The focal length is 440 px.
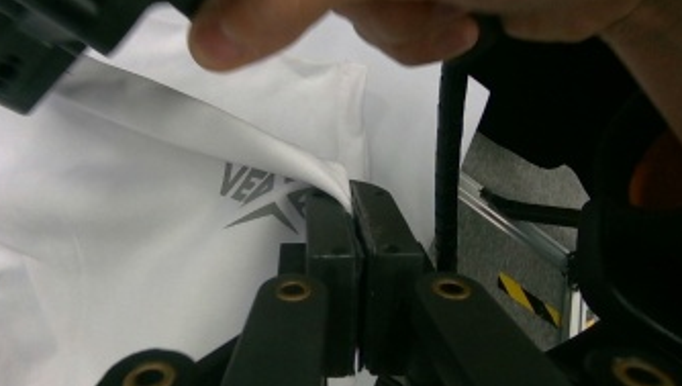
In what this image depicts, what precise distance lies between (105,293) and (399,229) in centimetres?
14.8

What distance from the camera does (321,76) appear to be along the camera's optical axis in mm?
285

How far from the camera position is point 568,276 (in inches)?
50.88

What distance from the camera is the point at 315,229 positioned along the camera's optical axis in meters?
0.09

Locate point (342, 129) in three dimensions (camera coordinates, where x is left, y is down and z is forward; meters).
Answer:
(0.000, -0.039, 0.275)

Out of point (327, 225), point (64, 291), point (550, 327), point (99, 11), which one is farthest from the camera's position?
point (550, 327)

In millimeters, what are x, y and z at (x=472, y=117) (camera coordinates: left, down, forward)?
(-96, -56, 333)

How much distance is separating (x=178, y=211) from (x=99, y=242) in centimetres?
3.8

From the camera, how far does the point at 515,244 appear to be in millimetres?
1277

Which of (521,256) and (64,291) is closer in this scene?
(64,291)

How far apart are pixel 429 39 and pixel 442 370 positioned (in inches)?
3.64

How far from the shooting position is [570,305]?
1244 mm

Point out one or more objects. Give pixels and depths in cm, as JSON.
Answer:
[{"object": "grey printed logo", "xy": [270, 197], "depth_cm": 22.9}]

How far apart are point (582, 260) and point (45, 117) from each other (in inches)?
11.01

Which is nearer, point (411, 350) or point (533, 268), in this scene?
point (411, 350)

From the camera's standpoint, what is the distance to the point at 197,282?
20.0 centimetres

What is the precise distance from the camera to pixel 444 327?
0.06m

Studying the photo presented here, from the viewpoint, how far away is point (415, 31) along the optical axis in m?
0.12
